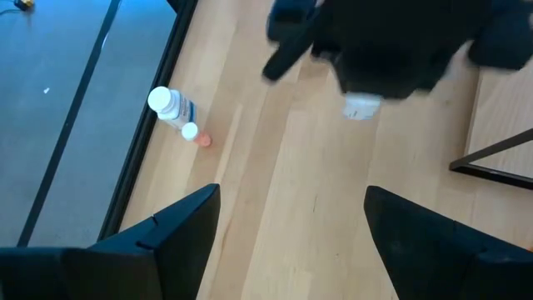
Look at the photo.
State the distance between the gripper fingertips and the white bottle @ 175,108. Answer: Approx. 360 millimeters
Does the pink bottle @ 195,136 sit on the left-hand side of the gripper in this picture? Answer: Yes
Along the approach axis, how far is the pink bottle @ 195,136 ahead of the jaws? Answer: Approx. 295 millimeters
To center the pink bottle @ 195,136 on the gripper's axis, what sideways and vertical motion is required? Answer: Left: 123 millimeters, down: 60 millimeters
